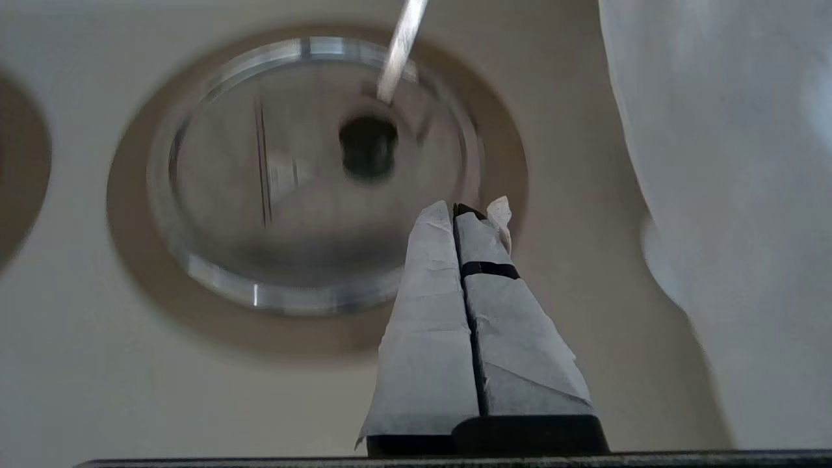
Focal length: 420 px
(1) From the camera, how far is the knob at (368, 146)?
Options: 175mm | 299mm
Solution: 299mm
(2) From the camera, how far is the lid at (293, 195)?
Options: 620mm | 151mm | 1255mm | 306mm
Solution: 306mm
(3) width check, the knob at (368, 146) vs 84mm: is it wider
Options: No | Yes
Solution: No
